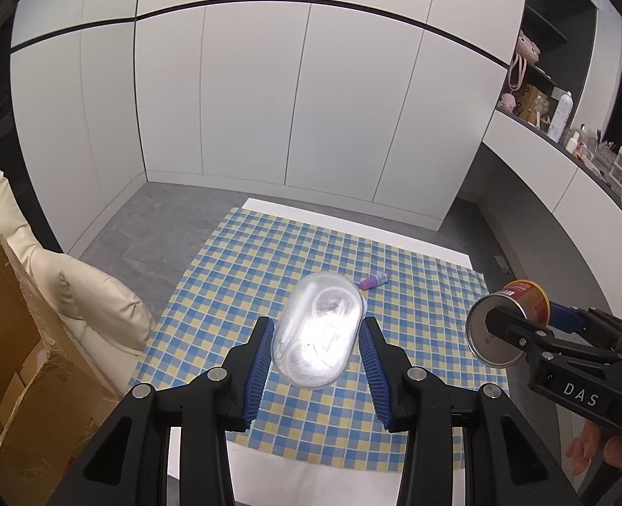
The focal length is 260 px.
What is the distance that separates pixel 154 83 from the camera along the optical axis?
955mm

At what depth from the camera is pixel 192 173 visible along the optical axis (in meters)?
1.336

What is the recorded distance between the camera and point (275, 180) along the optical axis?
133.8cm

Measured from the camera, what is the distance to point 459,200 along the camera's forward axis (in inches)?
71.28

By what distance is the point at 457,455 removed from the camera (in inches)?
9.46

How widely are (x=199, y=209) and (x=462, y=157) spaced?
1.369 meters

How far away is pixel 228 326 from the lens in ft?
1.160

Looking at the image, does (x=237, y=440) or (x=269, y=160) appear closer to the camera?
(x=237, y=440)

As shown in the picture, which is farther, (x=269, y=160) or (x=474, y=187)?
(x=474, y=187)

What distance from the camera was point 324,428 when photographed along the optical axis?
10.67 inches

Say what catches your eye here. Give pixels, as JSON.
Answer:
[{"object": "clear container", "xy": [319, 329]}]

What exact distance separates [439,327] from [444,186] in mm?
1063

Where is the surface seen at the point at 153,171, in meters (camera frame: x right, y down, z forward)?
(-0.970, -0.506, 1.340)

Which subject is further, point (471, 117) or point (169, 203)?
point (169, 203)

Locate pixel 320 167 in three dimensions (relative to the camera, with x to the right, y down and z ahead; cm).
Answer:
(4.5, -42.7, 125.2)

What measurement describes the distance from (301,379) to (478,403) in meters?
0.080

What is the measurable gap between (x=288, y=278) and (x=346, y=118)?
924 mm

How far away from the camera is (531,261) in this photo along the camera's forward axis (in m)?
1.154
